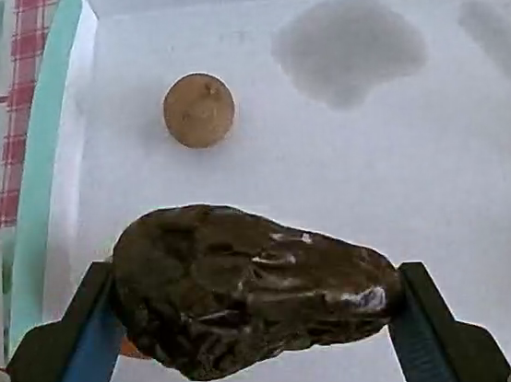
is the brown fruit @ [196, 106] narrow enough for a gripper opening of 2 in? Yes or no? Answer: Yes.
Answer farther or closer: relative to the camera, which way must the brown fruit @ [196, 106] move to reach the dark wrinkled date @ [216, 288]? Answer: Closer.
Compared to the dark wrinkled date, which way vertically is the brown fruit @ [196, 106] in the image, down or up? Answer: Up.
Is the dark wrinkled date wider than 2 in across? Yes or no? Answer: No.
